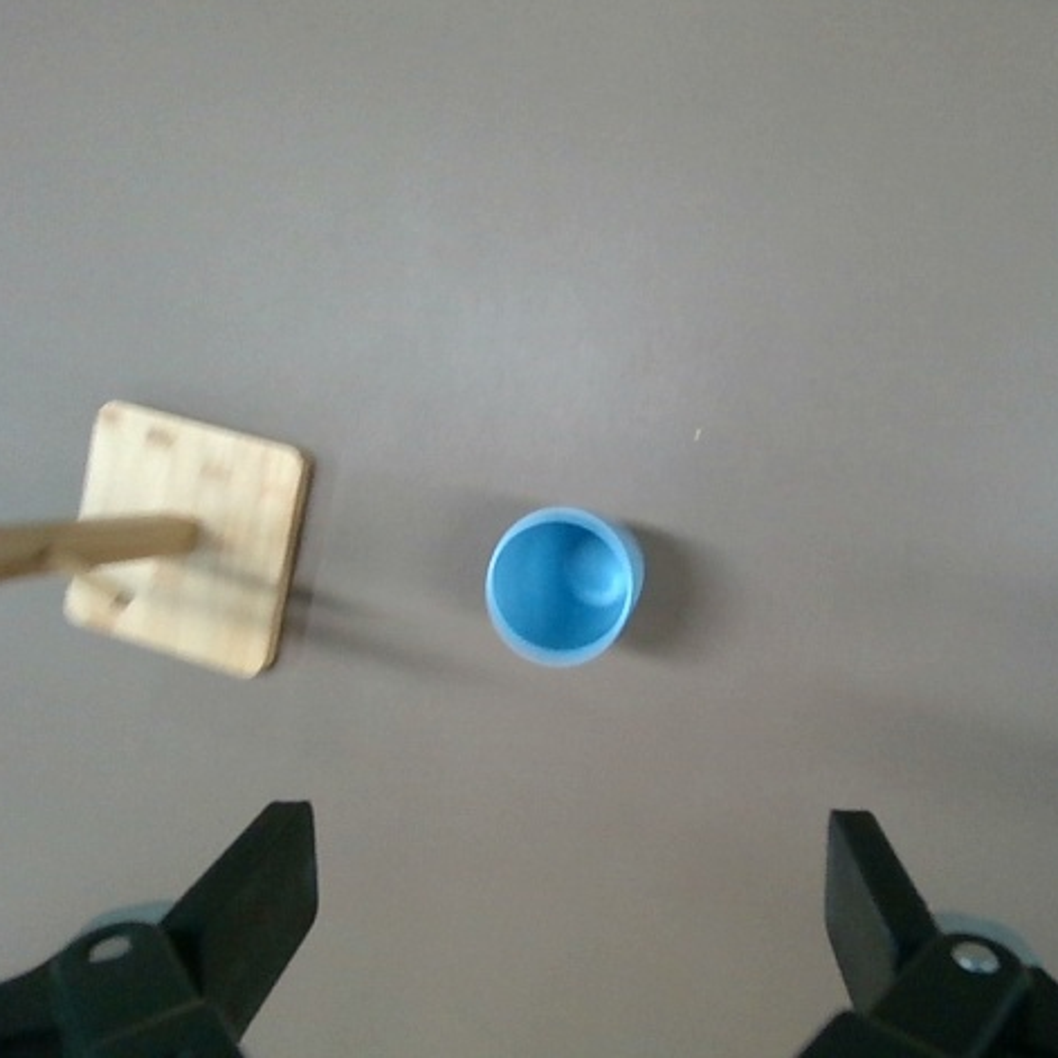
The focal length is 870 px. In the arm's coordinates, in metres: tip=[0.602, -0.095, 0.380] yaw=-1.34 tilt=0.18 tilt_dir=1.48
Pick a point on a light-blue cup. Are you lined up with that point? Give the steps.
Light-blue cup: pixel (567, 569)
Spot straight below the gripper: (719, 607)
Error right in the picture: about -0.097 m
Error up in the picture: about 0.025 m
Picture right, in the arm's axes = (cos(yaw), sin(yaw)) = (cos(-1.34), sin(-1.34)) = (0.229, -0.973)
Picture up, in the arm's axes = (-sin(yaw), cos(yaw)) = (0.973, 0.229)
Move = error right * picture right + error up * picture up = -0.097 * (0.229, -0.973) + 0.025 * (0.973, 0.229) = (0.002, 0.100) m
New position = tip + move = (0.602, -0.095) + (0.002, 0.100) = (0.604, 0.005) m
Distance to move = sqrt(0.002^2 + 0.100^2) = 0.100 m
Lined up (within 0.02 m)? 0.100 >= 0.02, so no
